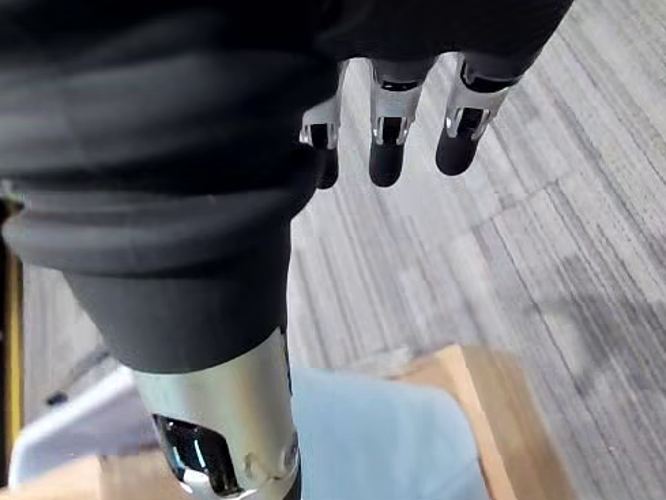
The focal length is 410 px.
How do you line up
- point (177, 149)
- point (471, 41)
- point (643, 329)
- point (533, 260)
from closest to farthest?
point (177, 149) < point (471, 41) < point (643, 329) < point (533, 260)

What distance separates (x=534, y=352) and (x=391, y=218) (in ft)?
1.06

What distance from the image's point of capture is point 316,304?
829 millimetres

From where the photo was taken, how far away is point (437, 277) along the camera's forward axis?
2.233ft

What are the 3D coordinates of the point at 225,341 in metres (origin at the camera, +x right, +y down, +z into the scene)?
(-0.018, 0.015, 0.067)

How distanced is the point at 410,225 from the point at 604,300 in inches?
12.15

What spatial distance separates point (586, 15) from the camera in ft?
2.04

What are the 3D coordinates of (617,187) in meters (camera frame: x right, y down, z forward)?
(0.375, -0.082, 0.554)

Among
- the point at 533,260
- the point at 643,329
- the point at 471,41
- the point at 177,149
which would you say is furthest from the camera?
the point at 533,260

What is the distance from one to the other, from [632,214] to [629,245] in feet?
0.13

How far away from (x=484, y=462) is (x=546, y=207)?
35.9 cm

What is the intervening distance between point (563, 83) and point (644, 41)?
10.3 cm

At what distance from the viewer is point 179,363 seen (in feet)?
0.22

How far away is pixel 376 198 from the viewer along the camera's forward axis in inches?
30.92

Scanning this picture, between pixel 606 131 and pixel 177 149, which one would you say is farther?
pixel 606 131

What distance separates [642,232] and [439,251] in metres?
0.27

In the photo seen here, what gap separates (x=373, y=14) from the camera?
6.3 centimetres

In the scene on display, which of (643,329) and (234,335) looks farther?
(643,329)

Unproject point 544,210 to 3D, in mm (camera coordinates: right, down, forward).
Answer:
(303, -56, 601)

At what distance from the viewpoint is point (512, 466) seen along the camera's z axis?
1.615 ft

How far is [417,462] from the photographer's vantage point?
38.8 cm

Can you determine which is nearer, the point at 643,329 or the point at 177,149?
the point at 177,149

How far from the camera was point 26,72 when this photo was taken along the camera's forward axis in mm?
46
